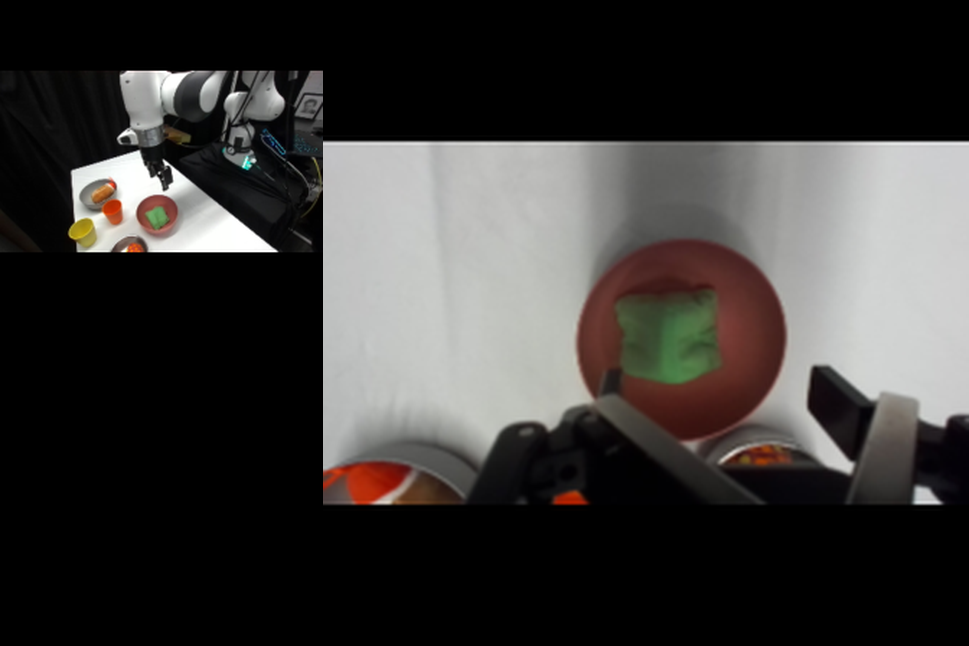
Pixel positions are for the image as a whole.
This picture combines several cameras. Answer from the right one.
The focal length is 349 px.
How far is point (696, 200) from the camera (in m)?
0.322
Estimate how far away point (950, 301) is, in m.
0.353
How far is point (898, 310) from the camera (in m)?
0.353
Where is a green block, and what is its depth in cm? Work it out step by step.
Location: (667, 335)
Opposite edges: (621, 341), (715, 334)
Span in pixels = sqrt((715 - 621)**2 + (341 - 334)**2) = 94 px
Actual span ~ 9.3 cm
Depth = focal length * actual span / span in pixels = 349 * 9.3 / 94 = 34.5 cm
